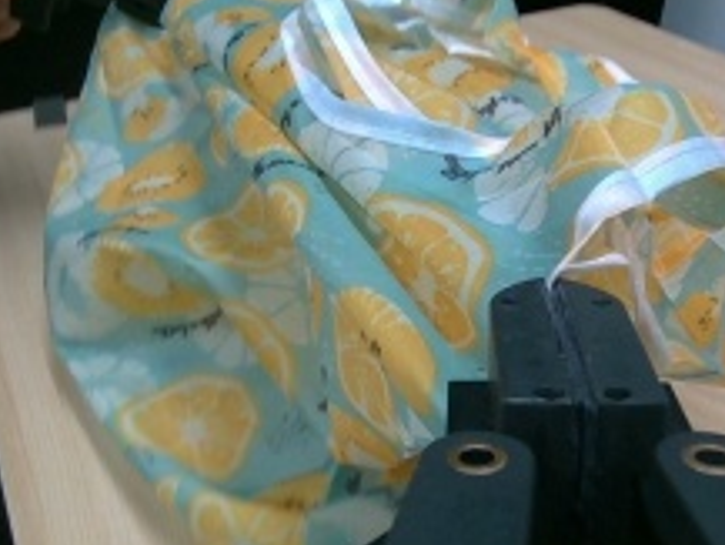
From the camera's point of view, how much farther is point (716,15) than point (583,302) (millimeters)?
1437 mm
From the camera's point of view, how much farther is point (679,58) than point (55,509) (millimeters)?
334 mm
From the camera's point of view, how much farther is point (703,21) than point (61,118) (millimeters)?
1025 mm
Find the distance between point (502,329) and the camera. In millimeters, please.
96 mm
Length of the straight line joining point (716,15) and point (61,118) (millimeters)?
1490 mm
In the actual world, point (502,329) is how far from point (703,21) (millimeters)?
1765 mm
